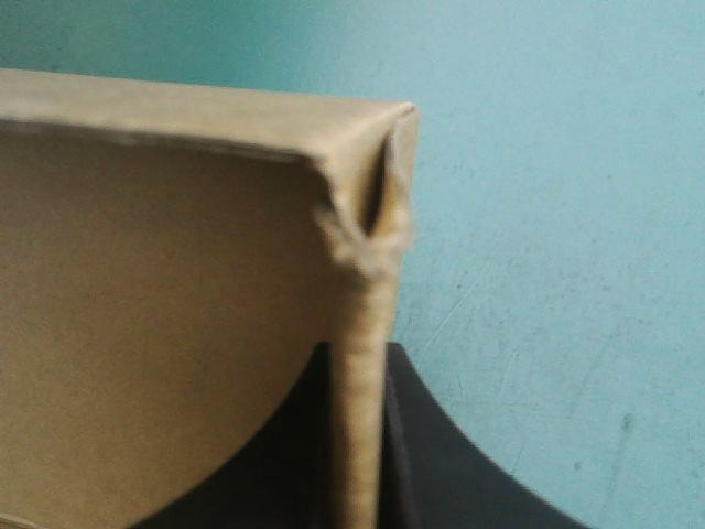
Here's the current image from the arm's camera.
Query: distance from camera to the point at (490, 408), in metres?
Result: 0.302 m
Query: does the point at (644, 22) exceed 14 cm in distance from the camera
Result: yes
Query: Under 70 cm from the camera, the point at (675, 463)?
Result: yes
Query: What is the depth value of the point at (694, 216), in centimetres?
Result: 32.7 cm
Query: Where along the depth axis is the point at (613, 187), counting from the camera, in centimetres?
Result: 32.9 cm
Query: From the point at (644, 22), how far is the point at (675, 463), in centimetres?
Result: 26.6 cm
